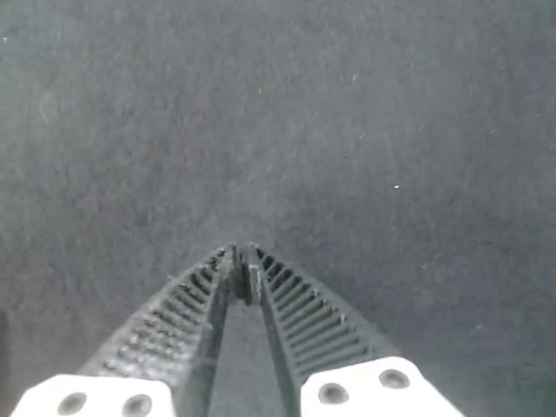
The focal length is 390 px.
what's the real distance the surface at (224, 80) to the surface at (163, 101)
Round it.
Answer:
0.03 meters
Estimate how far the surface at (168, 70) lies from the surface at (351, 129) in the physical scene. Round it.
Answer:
0.08 meters
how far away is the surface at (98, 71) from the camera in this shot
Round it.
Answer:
0.17 meters
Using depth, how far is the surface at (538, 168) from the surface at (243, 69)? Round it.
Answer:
0.12 meters
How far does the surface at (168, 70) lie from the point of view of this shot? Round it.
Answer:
0.17 meters
